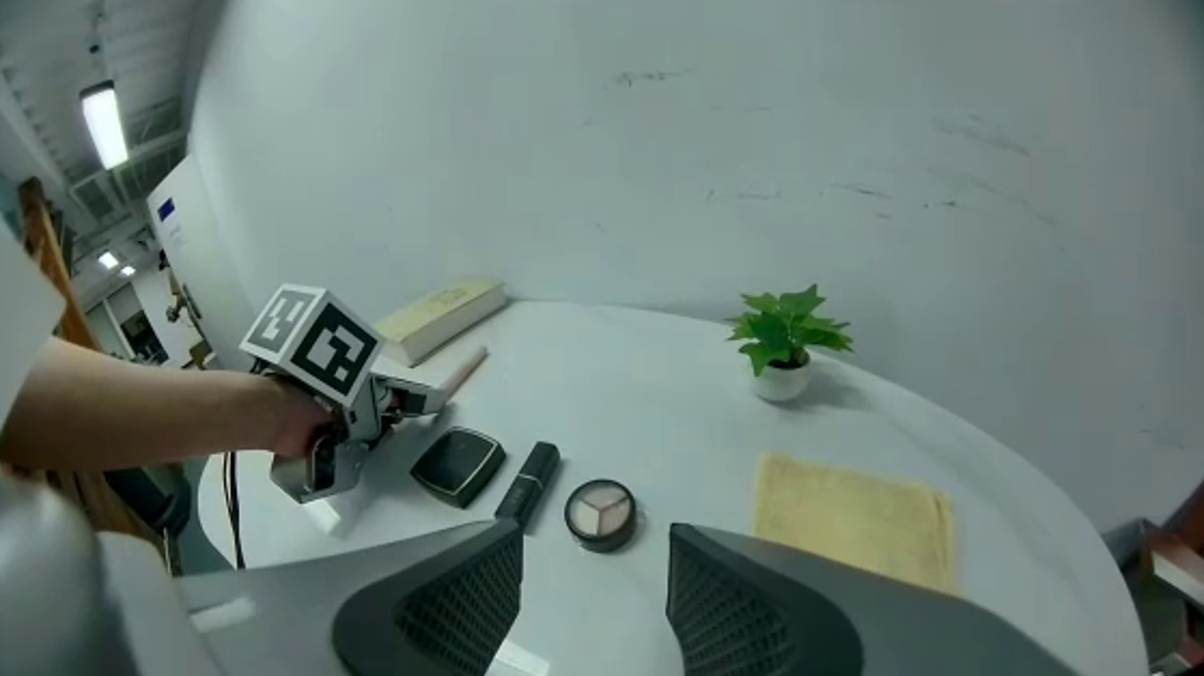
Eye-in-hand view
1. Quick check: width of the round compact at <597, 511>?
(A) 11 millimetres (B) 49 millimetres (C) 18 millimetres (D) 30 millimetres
(B)
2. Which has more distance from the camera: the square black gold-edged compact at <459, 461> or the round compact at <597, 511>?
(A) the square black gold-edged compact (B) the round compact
(A)
